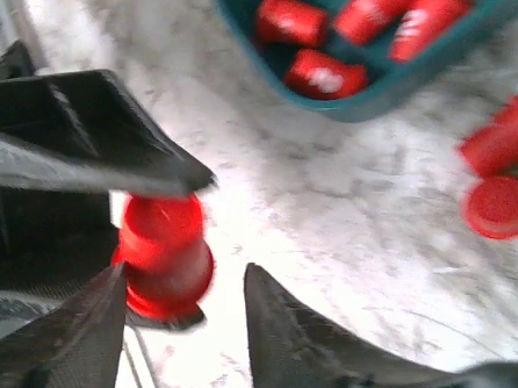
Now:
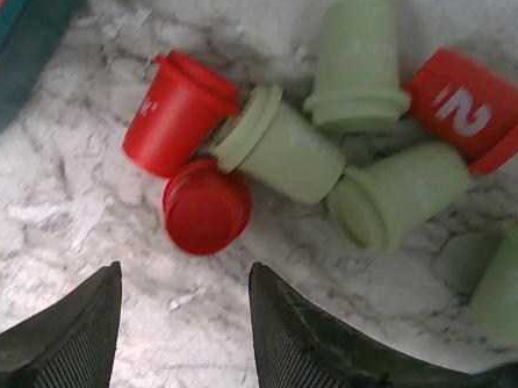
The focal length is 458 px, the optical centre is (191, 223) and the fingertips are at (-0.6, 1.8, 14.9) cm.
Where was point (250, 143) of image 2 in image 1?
out of view
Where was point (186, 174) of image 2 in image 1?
[498, 176]
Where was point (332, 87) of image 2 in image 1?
out of view
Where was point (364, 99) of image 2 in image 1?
out of view
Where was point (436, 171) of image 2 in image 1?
out of view
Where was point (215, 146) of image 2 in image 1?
out of view
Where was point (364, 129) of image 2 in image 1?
out of view
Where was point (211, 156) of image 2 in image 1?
out of view
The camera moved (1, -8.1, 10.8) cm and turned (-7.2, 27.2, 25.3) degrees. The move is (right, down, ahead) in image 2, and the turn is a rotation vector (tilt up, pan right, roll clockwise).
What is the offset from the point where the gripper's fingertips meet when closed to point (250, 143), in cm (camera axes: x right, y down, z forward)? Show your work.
Same point in image 1: out of view, so can't triangulate
Depth ≈ 15.7 cm
Right of the camera = (x - centre x) · depth / focal length = (250 - 191) · 15.7 / 458 = 2.0 cm
Down from the camera = (y - centre y) · depth / focal length = (143 - 223) · 15.7 / 458 = -2.7 cm
From the fingertips = (right, down, depth) - fingertips = (2.0, -2.7, 15.7) - (-0.6, 1.8, 14.9) = (2.6, -4.5, 0.8) cm
Is that point where the fingertips would close? no
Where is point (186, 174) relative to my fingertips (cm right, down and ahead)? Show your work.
Same point in image 1: (498, 176)
Lens distortion: small
With the camera's turn undone = (498, 176) rotated by (7.2, -27.2, -25.3) degrees = (202, 61)
Parallax in y = 61 - 174 = -113 px
Pixels from centre = 61 - 223 = -162 px
Depth = (focal length · move down - pixels from centre · move ahead) / parallax = (458 · (-8.1) - (-162) · 10.8) / (-113) = (-3709.8 - (-1749.6)) / (-113) = -1960.2 / (-113) = 17.3 cm
Right of the camera = (x - centre x) · depth / focal length = (186 - 191) · 17.3 / 458 = -0.2 cm
Down from the camera = (y - centre y) · depth / focal length = (174 - 223) · 17.3 / 458 = -1.9 cm
From the fingertips = (right, down, depth) - fingertips = (-0.2, -1.9, 17.3) - (-0.6, 1.8, 14.9) = (0.4, -3.7, 2.4) cm
Is that point where the fingertips would close? no
